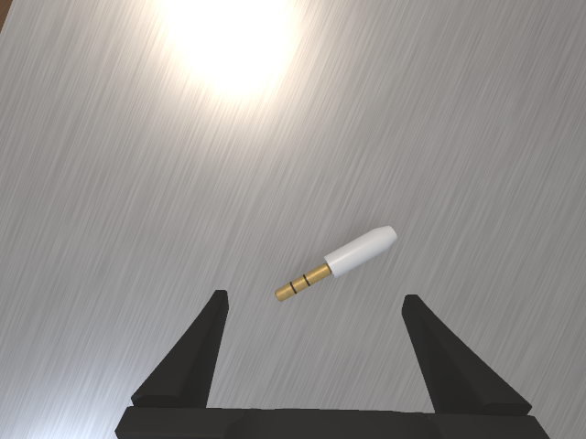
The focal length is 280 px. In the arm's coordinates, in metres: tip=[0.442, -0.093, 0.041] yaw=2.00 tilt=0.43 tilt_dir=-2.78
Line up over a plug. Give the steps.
Plug: pixel (342, 260)
Where the gripper would land: (309, 284)
Gap right in the image ≈ 0.015 m
Gap up in the image ≈ 0.013 m
Image right, in the arm's axes = (cos(yaw), sin(yaw)) = (cos(2.00), sin(2.00)) = (-0.416, 0.909)
Image up, in the arm's axes = (-sin(yaw), cos(yaw)) = (-0.909, -0.416)
Move = gap right × image right + gap up × image up = 0.015 × (-0.416, 0.909) + 0.013 × (-0.909, -0.416) = (-0.018, 0.008) m
New position = tip + move = (0.442, -0.093) + (-0.018, 0.008) = (0.424, -0.085) m
Distance to move = √((-0.018)² + 0.008²) = 0.01970 m
Lined up before moving (within 0.02 m)? 0.01970 < 0.02, so yes
